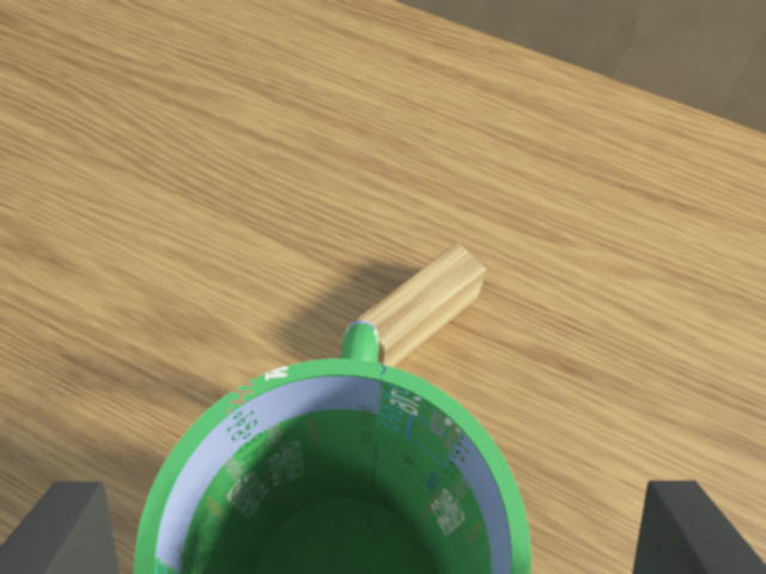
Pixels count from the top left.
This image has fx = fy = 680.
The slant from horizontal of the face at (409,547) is 0 deg.
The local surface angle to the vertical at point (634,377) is 90 deg.
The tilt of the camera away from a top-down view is 30 deg.
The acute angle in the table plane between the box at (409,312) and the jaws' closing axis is 41 deg.
